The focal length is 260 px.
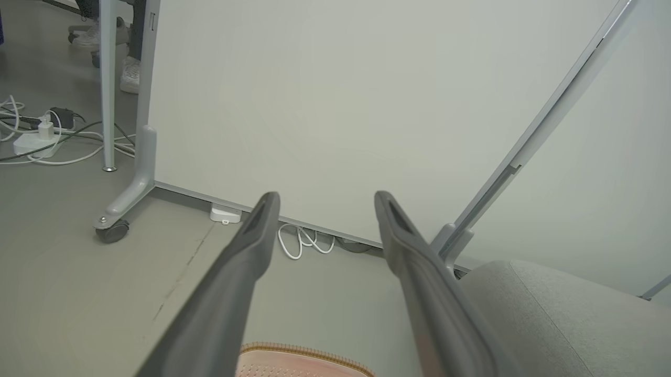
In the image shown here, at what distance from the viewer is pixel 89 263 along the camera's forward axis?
54.3 cm

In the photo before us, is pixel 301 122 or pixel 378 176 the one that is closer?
pixel 301 122

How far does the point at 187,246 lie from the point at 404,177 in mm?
635

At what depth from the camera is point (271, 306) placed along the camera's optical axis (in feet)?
2.06

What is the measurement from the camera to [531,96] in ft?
2.12

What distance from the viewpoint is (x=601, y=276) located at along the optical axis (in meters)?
1.01

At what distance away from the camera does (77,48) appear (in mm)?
1483

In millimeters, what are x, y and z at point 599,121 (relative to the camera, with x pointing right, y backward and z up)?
(745, -680, 170)

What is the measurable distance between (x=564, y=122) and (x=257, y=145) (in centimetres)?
84.8

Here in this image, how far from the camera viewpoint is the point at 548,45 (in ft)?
1.93

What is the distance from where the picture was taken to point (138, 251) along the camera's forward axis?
2.007 ft

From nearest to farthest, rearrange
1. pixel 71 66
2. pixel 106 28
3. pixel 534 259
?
pixel 106 28 → pixel 534 259 → pixel 71 66

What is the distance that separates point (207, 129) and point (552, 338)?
0.85 metres

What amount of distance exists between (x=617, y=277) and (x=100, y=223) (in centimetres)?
183.9

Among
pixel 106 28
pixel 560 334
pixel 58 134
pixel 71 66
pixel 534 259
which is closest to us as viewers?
pixel 560 334

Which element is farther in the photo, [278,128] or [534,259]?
[534,259]

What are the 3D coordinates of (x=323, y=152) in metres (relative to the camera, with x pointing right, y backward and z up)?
(-0.032, -0.704, 0.081)

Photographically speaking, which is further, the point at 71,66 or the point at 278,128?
the point at 71,66

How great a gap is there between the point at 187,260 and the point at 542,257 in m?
1.21

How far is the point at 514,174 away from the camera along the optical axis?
0.76 m

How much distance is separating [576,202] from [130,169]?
1.49m

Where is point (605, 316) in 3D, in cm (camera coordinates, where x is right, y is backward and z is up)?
(52.8, -46.4, -26.5)

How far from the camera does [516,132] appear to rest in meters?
0.70
